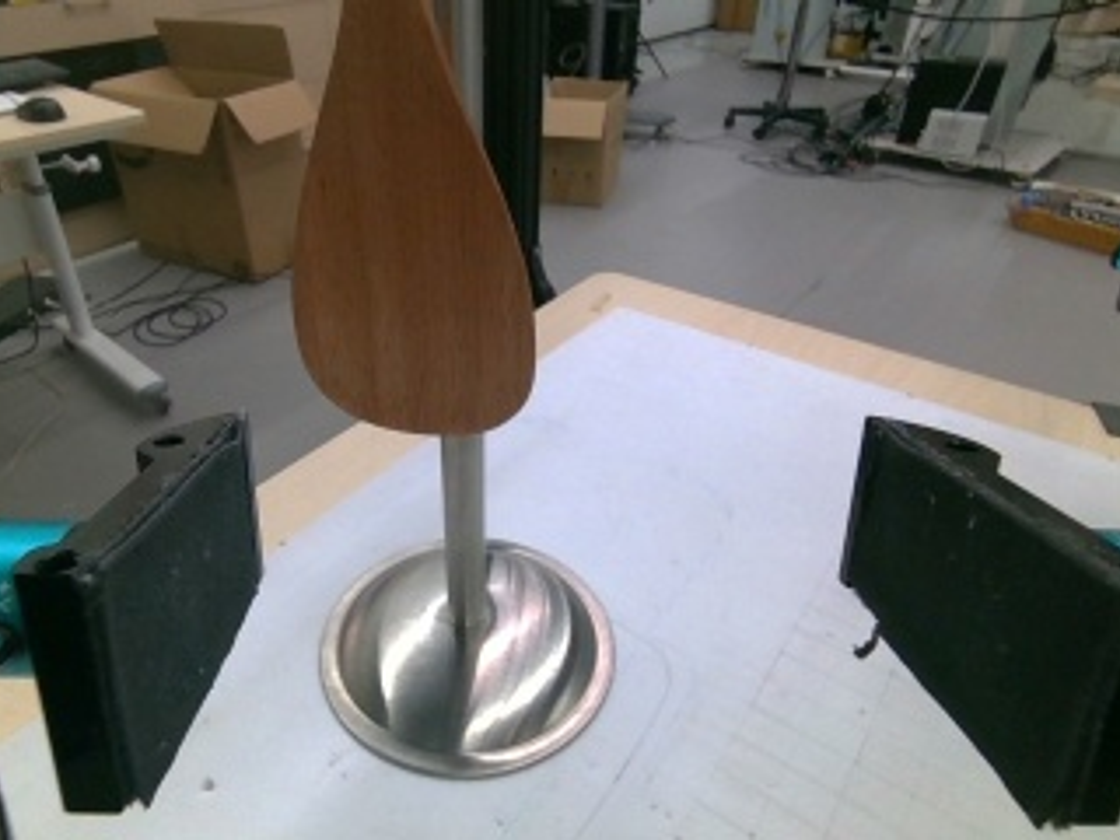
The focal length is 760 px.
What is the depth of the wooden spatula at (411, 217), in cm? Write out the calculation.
Actual size ≈ 5.4 cm
Edge pixels: (302, 217), (509, 217)
Size in the image = 509 - 302 = 207 px
Distance from the camera = focal length · actual size / size in the image = 760 · 5.4 / 207 = 19.8 cm
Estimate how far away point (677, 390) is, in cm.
59.1
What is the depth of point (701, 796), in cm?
32.3
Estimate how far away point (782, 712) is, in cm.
35.6
